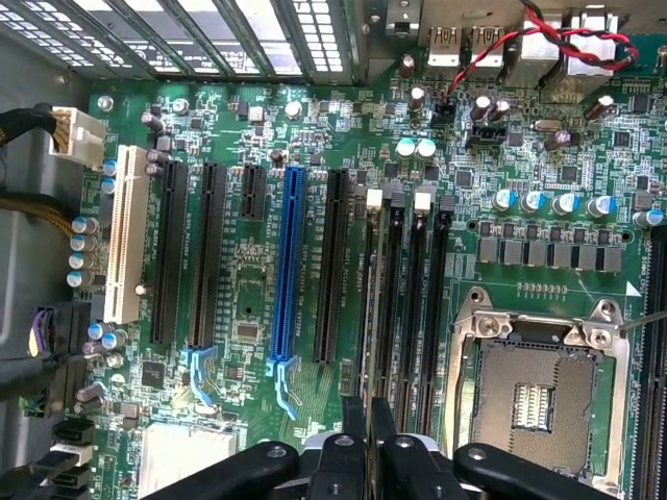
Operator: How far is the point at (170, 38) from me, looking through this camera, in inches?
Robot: It's about 6.7 in away.
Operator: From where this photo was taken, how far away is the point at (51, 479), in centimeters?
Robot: Close to 20.5 cm.
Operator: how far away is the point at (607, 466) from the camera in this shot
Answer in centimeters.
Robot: Roughly 18.0 cm.
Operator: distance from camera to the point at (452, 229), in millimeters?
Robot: Looks like 191 mm.
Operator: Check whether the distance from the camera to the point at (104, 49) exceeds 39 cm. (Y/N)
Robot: N
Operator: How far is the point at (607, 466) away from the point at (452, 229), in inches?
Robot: Roughly 4.9 in.
